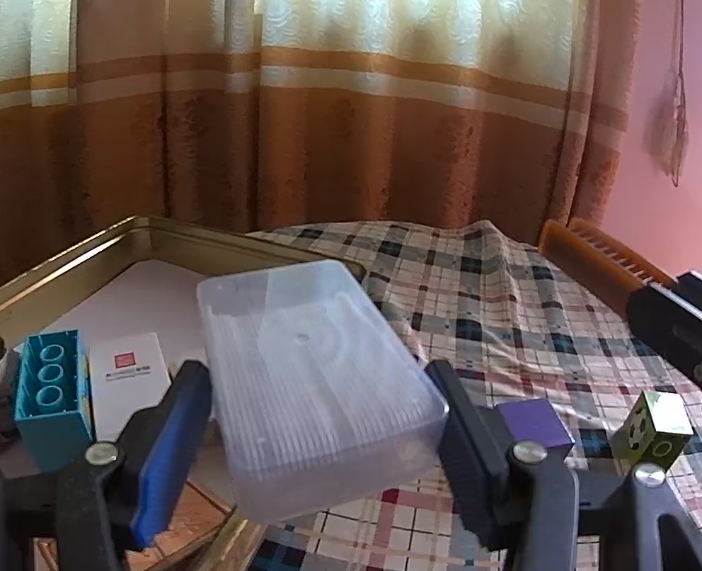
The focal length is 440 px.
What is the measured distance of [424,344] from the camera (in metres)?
0.304

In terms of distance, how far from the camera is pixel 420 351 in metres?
0.293

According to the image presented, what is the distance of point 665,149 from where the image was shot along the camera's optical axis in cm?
69.5

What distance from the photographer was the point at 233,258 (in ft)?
1.028

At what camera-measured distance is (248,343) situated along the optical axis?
0.113 meters

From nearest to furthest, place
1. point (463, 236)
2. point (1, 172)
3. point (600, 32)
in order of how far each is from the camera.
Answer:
1. point (463, 236)
2. point (600, 32)
3. point (1, 172)

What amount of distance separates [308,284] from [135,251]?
0.239m

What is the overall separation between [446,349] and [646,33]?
822 millimetres

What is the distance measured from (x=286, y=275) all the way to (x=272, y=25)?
1.913 ft

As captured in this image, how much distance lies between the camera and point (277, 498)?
8.7 centimetres

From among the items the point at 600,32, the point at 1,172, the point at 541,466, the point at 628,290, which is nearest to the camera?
the point at 541,466

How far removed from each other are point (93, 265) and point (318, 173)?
488 millimetres

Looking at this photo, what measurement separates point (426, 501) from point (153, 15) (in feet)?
2.424

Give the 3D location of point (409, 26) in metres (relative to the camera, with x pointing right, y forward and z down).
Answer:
(0.103, 0.608, -0.415)

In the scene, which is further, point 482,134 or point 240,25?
point 482,134

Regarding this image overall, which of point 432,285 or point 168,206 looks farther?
point 168,206

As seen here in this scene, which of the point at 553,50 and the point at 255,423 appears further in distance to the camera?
the point at 553,50

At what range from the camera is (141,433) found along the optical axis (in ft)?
0.264

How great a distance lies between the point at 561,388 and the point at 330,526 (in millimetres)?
182

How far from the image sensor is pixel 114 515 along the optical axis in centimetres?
6.1

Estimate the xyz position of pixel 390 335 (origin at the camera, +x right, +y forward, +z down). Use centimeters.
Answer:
(1.1, 12.1, 1.4)

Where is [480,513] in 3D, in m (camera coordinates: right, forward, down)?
(0.026, 0.073, 0.044)

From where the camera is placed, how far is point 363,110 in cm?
63.2
